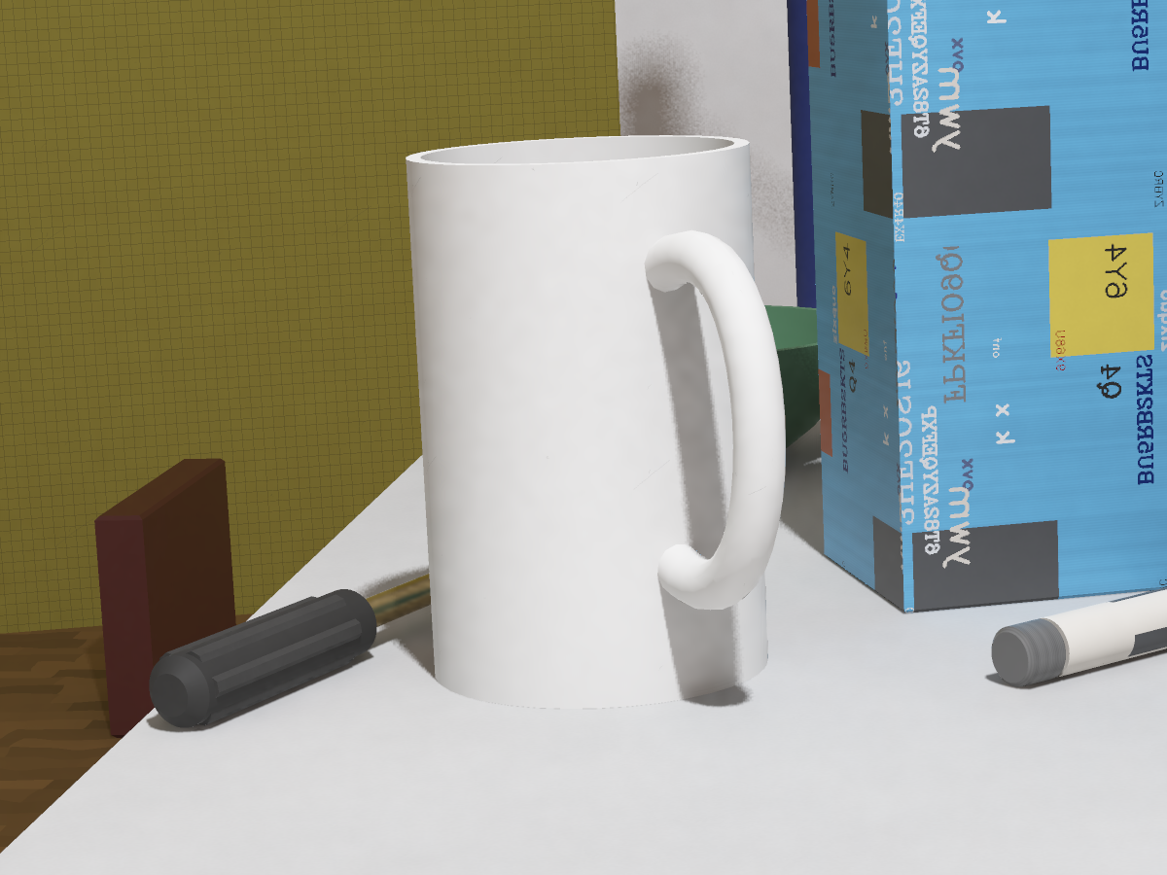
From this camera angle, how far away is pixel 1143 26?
631mm

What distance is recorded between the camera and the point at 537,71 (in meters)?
3.428

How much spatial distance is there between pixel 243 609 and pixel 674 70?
7.041ft

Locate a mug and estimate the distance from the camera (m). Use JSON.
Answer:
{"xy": [594, 418], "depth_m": 0.567}

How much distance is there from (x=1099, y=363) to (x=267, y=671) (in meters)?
0.196

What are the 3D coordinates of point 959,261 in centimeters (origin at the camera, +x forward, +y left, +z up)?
(63.1, -8.1, 3.8)

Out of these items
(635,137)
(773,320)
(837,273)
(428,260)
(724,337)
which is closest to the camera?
(724,337)

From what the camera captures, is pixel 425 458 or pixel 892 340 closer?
pixel 425 458

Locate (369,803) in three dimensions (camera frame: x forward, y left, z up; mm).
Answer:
(520, 38, -65)

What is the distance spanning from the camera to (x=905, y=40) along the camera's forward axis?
24.45 inches

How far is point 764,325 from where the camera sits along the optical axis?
1.771ft

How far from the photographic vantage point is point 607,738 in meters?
0.555

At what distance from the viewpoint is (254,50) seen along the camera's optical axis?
11.073 feet

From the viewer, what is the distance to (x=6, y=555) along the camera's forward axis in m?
3.427

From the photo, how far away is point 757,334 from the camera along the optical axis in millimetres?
538

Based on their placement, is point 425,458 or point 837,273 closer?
point 425,458

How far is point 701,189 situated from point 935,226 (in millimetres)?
80

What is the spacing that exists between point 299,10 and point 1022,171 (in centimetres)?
281.1
